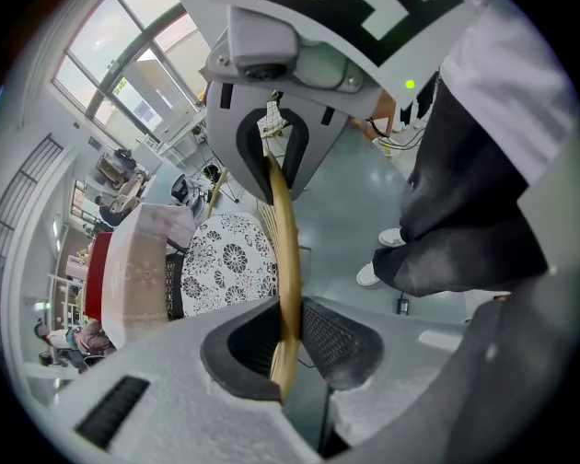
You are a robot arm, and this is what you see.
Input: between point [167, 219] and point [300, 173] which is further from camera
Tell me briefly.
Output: Of point [167, 219] and point [300, 173], the one with the larger depth is point [167, 219].
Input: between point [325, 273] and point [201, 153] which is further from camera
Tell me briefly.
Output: Of point [325, 273] and point [201, 153], the one with the larger depth is point [201, 153].
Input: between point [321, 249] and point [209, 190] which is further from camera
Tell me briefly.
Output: Of point [321, 249] and point [209, 190], the one with the larger depth is point [209, 190].
